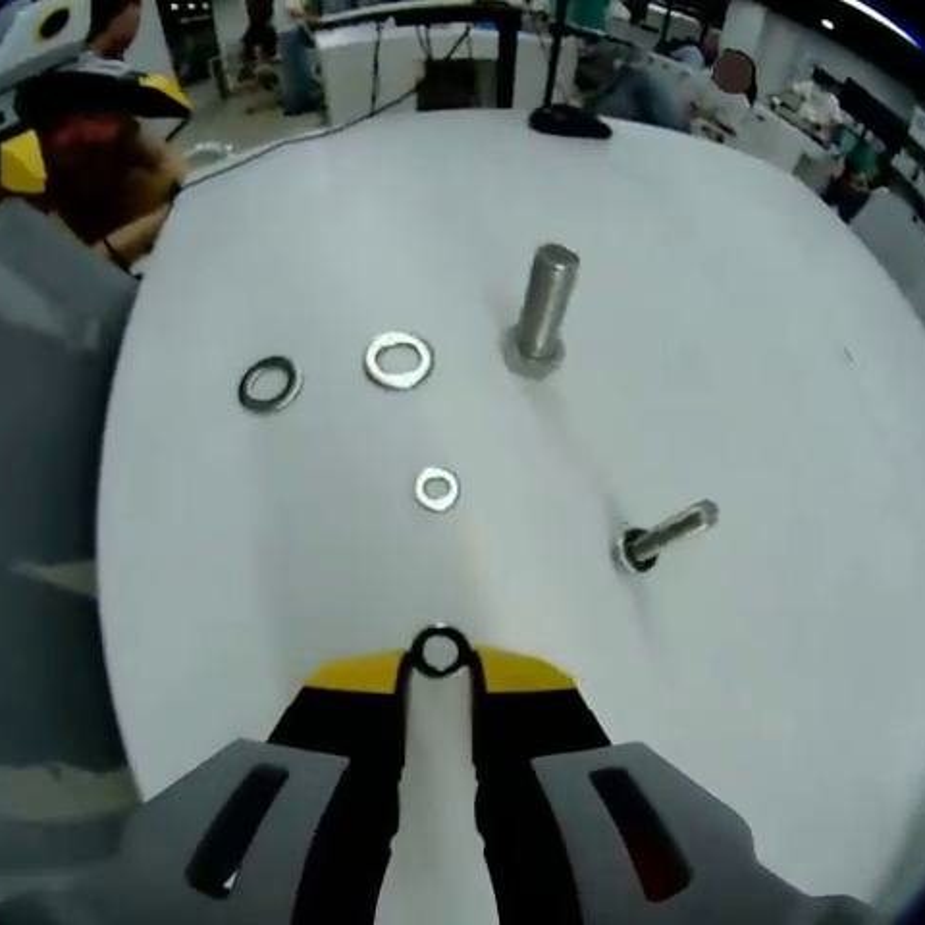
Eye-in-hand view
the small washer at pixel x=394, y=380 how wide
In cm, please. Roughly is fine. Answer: 3 centimetres
